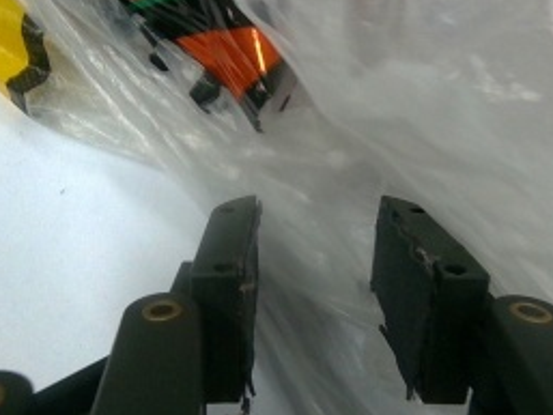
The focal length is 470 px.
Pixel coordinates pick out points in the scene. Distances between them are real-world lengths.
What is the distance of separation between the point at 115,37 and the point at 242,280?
10.4 cm

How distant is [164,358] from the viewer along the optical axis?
6.0 centimetres

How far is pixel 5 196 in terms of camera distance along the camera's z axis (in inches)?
6.11

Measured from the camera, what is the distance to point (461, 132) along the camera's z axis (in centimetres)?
14.5

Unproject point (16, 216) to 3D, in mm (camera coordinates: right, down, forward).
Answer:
(-87, 3, 154)

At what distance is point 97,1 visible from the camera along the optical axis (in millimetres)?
142

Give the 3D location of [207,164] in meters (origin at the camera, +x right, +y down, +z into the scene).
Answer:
(-0.022, -0.014, 0.149)

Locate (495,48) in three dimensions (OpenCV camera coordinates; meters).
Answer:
(0.074, -0.054, 0.160)

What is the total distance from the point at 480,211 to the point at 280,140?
65 mm

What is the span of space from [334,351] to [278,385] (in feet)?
0.069

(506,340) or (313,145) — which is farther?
(313,145)

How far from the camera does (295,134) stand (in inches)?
5.82

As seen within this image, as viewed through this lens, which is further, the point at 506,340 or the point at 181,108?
the point at 181,108

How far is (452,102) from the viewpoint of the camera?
0.150 meters

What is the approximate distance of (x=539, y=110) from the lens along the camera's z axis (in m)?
0.152

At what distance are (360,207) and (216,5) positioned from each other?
0.074 meters

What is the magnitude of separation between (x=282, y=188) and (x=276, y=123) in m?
0.021

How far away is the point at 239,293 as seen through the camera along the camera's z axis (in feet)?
0.245

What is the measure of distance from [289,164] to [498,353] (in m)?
0.091

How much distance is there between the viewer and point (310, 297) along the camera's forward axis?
145 mm
